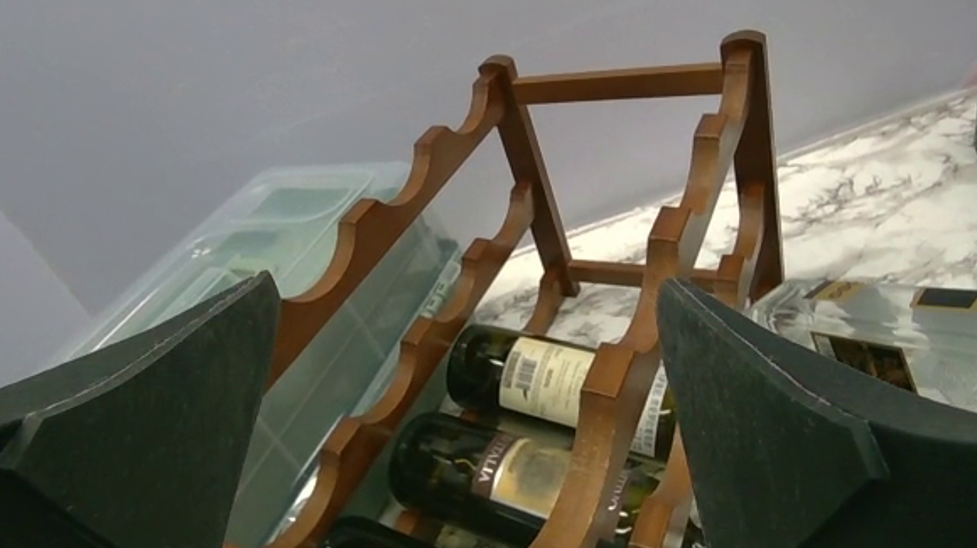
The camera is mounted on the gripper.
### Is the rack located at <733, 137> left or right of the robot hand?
Right

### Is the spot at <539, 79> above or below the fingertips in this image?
Above

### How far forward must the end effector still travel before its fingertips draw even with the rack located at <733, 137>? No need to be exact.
21 centimeters

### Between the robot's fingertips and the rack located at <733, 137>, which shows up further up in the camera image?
The rack located at <733, 137>

